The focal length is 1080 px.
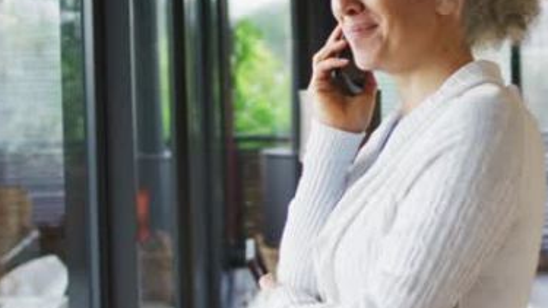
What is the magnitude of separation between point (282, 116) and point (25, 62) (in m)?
6.41

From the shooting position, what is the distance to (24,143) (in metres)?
1.97

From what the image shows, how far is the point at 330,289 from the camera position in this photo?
1.38 meters

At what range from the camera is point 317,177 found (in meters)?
1.53

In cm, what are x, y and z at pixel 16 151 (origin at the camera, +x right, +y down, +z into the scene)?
(-45, -1, 194)

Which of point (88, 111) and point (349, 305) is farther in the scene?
point (88, 111)

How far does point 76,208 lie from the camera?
239 centimetres

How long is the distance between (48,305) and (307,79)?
190 inches

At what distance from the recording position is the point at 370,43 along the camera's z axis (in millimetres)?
1395

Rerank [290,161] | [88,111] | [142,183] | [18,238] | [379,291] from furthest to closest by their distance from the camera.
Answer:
[290,161]
[142,183]
[88,111]
[18,238]
[379,291]

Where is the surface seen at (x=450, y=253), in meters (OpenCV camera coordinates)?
(0.20, 0.11, 1.21)

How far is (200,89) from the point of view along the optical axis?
5.65 metres

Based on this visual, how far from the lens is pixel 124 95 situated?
253cm

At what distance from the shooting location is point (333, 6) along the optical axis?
55.7 inches

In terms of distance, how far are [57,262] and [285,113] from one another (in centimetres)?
618

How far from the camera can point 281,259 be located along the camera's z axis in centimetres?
153

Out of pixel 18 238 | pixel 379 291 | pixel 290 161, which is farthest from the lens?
pixel 290 161

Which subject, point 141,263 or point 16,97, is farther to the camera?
point 141,263

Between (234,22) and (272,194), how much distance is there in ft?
5.98

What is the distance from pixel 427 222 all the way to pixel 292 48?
5712 mm

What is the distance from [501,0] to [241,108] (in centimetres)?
704

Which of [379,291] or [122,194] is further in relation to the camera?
[122,194]

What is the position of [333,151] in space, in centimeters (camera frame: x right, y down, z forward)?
(9, 0, 155)
